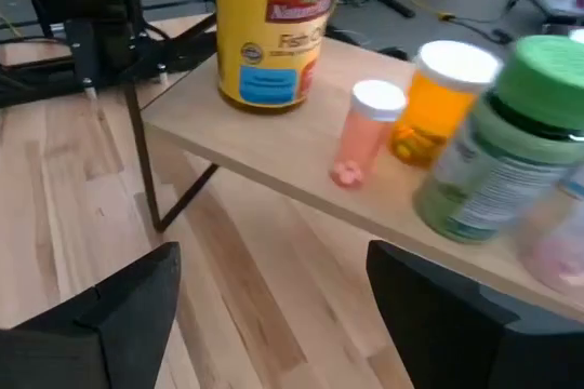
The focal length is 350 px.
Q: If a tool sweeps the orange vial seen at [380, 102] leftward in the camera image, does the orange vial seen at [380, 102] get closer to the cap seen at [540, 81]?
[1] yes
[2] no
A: [2]
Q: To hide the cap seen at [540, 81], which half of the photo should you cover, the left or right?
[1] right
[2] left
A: [1]
